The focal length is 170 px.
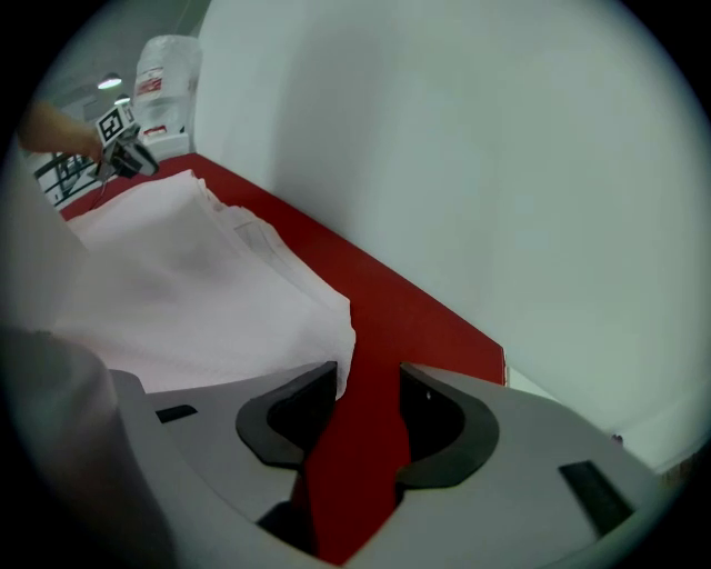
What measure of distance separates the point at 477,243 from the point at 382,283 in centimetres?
12.4

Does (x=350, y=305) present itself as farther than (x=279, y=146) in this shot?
No

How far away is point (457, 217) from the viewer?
0.165m

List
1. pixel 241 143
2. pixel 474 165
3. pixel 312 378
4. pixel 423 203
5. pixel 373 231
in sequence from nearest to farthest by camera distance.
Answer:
pixel 312 378 → pixel 474 165 → pixel 423 203 → pixel 373 231 → pixel 241 143

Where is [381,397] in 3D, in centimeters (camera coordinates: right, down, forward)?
(1.5, 9.5, 12.2)

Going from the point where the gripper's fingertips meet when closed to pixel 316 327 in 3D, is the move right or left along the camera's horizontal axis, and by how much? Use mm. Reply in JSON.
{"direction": "left", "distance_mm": 36}

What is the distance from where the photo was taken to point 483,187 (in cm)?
13.6

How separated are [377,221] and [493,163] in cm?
15.3

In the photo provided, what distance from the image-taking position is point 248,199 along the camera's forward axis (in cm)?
27.0

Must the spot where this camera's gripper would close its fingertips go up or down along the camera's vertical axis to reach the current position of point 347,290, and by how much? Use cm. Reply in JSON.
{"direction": "up", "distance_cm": 4.4}

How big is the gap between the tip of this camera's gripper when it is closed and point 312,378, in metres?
0.031

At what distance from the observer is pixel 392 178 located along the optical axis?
0.181 m

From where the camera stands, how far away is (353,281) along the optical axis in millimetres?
204

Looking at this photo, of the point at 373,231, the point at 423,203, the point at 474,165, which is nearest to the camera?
the point at 474,165

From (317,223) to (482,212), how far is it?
238mm

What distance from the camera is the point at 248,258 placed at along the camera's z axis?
167 millimetres

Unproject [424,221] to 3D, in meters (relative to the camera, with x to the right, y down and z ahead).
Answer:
(0.074, -0.073, 0.187)

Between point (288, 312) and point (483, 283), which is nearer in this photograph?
point (288, 312)

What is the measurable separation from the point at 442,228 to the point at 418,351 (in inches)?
5.54

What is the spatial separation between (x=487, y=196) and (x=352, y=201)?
168mm

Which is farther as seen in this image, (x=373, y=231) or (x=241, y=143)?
(x=241, y=143)

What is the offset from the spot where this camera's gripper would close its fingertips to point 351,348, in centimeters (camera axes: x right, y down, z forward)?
(-0.3, 0.7, 3.9)

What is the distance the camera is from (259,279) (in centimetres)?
15.9

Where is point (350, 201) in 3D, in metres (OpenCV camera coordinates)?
(-0.018, -0.116, 0.226)

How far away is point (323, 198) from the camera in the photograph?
0.246 metres

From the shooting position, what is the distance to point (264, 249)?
186mm

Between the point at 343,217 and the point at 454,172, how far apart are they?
6.34 inches
